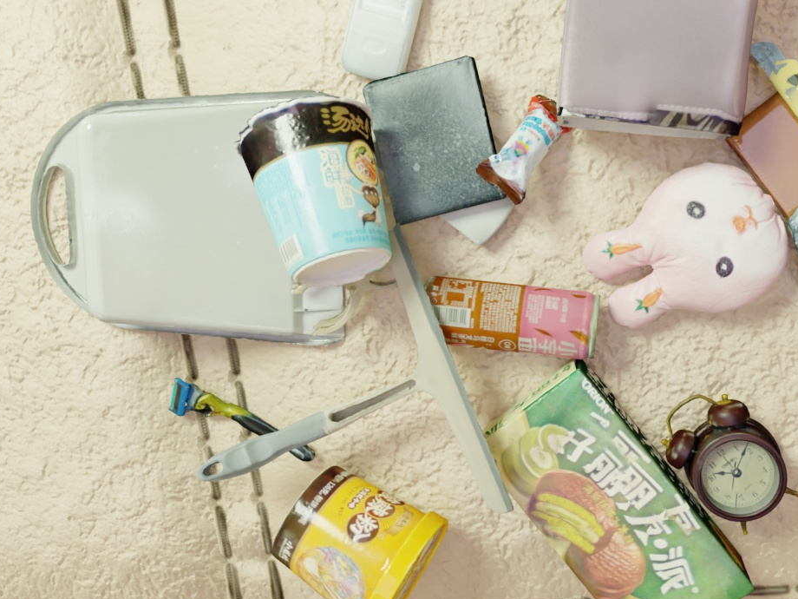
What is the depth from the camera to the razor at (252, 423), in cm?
73.2
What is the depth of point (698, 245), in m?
0.62
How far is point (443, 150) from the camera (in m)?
0.65
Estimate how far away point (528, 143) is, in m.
0.63
